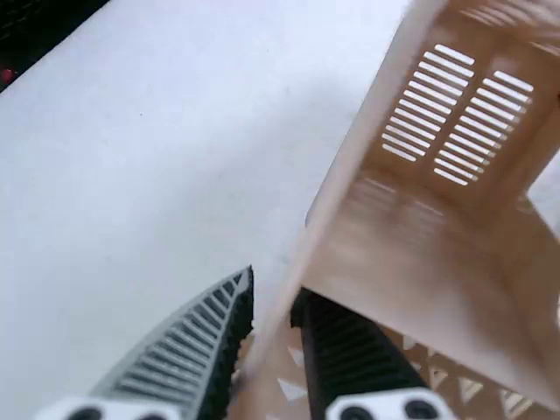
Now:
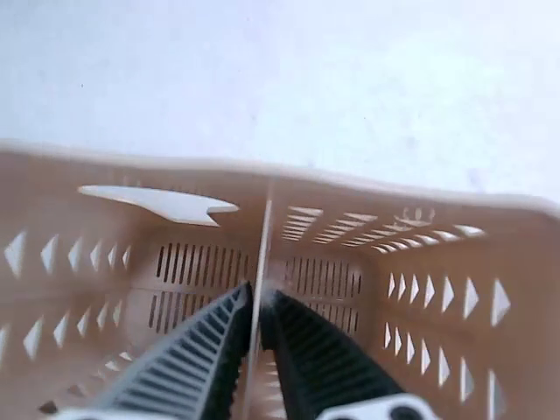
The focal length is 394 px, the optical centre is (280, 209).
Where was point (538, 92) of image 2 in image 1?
out of view
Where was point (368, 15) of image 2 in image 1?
out of view
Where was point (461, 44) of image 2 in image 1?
out of view
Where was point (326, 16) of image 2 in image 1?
out of view
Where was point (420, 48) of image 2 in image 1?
out of view
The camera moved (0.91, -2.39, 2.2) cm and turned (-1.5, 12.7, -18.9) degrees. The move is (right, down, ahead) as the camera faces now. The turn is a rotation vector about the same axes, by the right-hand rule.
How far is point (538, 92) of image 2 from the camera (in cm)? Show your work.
Same point in image 1: out of view, so can't triangulate
Depth by eye ≈ 25.2 cm
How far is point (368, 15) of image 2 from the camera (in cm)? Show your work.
Same point in image 1: out of view, so can't triangulate
Depth by eye ≈ 25.4 cm
